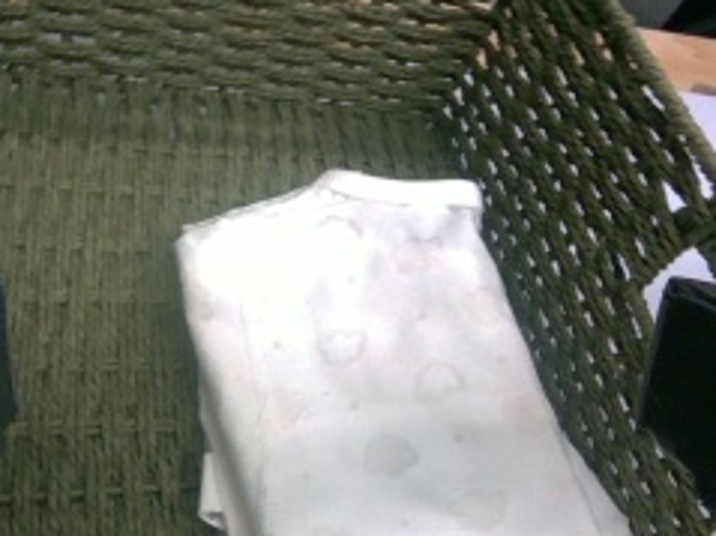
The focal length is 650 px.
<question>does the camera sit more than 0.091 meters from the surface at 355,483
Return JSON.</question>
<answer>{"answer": true}</answer>
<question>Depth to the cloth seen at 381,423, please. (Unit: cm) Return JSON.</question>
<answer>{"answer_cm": 22.8}</answer>
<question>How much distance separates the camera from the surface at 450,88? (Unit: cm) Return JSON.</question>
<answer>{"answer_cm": 34.8}</answer>
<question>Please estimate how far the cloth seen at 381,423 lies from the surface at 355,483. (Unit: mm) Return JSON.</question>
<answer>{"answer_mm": 23}</answer>
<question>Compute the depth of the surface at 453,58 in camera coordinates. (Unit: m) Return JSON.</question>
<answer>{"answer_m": 0.336}</answer>
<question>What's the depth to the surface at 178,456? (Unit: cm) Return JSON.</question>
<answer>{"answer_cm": 21.8}</answer>
